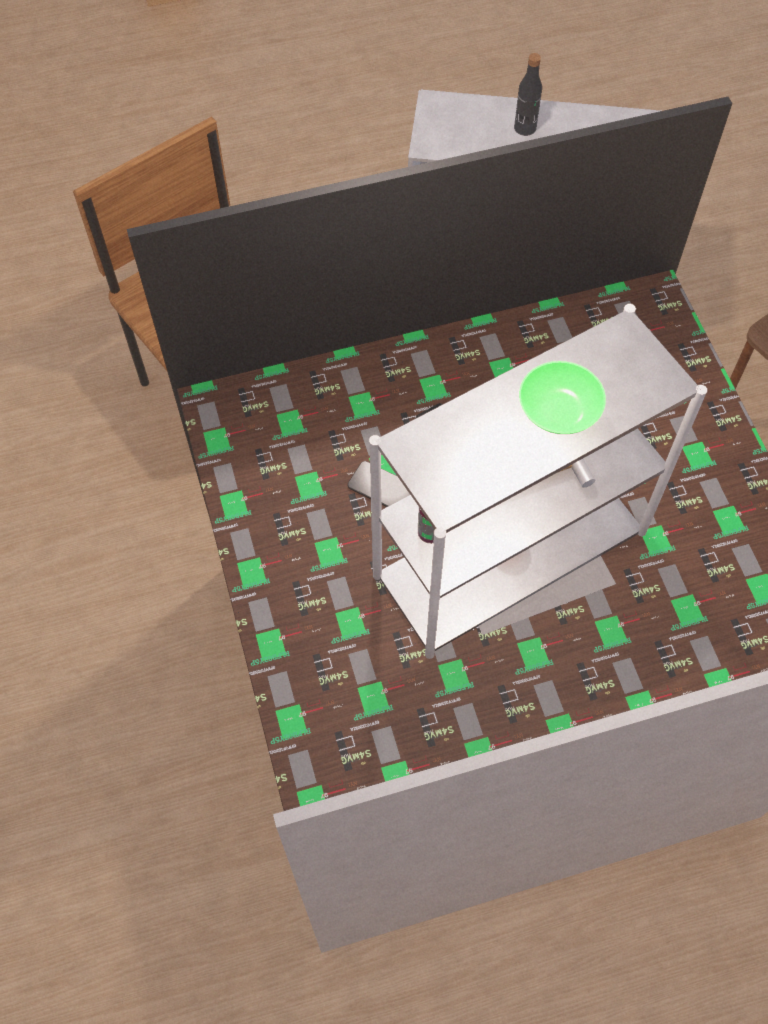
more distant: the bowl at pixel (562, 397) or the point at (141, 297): the point at (141, 297)
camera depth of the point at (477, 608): 2.3m
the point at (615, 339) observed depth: 2.0m
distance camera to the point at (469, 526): 2.1m
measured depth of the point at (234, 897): 3.0m
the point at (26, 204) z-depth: 4.0m
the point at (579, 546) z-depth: 2.4m
